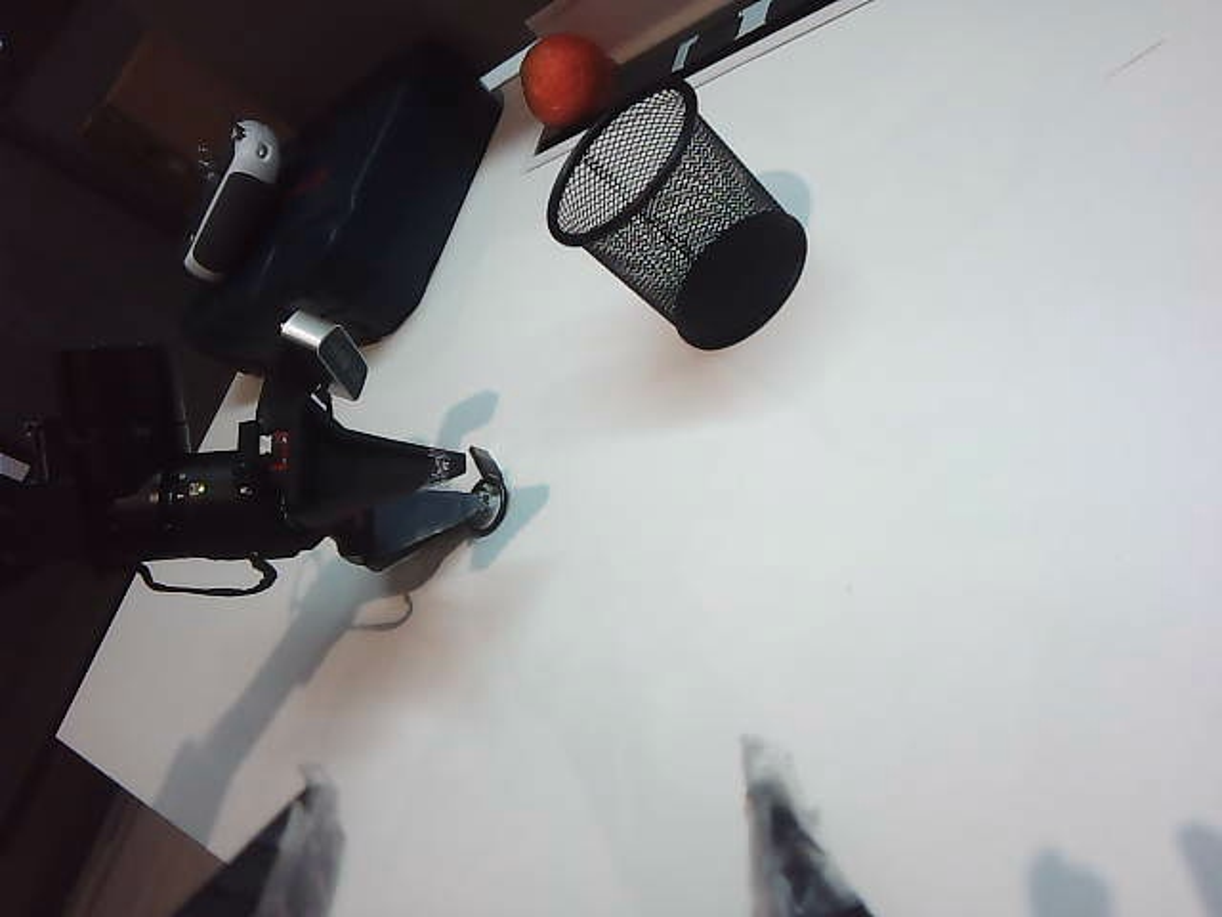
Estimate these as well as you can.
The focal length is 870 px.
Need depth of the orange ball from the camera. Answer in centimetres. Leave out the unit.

67.3

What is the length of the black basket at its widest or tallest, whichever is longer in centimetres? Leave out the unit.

12.9

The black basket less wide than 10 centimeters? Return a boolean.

True

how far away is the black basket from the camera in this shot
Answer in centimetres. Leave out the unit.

37.2

